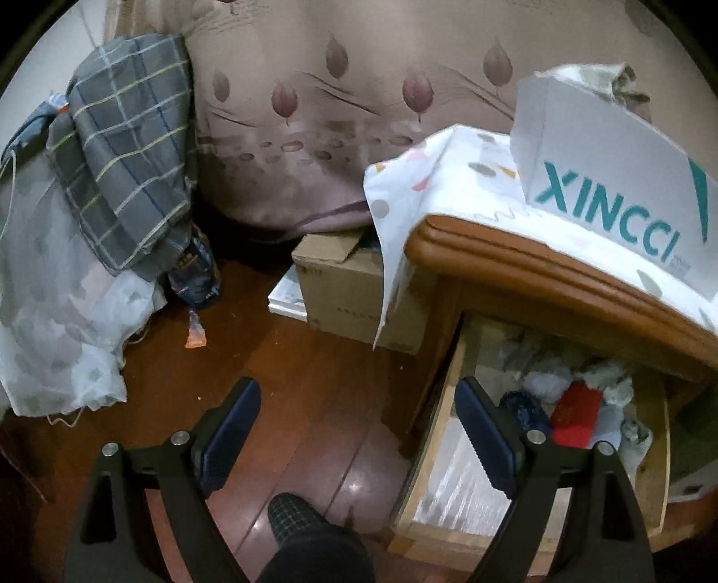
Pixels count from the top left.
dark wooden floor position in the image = (287,359)
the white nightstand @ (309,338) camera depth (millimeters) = not in this picture
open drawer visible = yes
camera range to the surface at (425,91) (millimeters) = 378
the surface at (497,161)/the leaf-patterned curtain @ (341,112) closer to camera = surface at (497,161)
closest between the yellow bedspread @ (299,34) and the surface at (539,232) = can't see any yellow bedspread
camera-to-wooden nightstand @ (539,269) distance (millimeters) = 143
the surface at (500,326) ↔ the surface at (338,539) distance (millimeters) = 380
